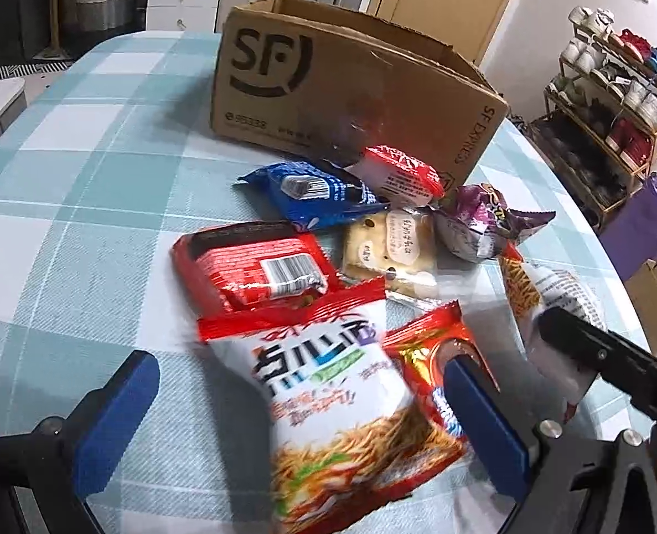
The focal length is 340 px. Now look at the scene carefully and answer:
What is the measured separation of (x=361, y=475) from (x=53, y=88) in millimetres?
496

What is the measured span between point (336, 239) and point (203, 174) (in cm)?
11.9

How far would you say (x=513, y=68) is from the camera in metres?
2.573

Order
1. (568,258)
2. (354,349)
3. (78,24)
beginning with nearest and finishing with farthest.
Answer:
(354,349)
(568,258)
(78,24)

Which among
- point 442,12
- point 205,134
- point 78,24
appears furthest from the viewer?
point 442,12

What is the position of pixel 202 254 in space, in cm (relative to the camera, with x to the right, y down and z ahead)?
(-6.8, -0.7, 17.5)

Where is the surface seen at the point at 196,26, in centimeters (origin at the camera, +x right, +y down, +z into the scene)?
(-76.7, -144.2, 155.2)

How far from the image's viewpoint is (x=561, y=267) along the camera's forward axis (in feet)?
1.109

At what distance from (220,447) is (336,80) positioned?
0.256 metres

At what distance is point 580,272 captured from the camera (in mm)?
350

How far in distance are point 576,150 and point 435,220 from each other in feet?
7.064

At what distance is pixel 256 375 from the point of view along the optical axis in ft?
0.442

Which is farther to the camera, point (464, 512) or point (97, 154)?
point (97, 154)

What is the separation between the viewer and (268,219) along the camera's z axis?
246 mm

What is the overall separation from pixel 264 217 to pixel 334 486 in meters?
0.187

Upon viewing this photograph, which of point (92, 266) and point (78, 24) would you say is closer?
point (92, 266)

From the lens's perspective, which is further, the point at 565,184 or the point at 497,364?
the point at 565,184

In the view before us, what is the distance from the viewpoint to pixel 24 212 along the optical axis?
17.9 centimetres

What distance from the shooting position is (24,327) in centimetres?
13.9

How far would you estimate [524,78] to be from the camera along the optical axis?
243.3 cm

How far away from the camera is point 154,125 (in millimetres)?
277

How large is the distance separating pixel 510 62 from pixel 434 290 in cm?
361.9

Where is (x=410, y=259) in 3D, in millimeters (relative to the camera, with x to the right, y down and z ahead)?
(57, -5, 234)
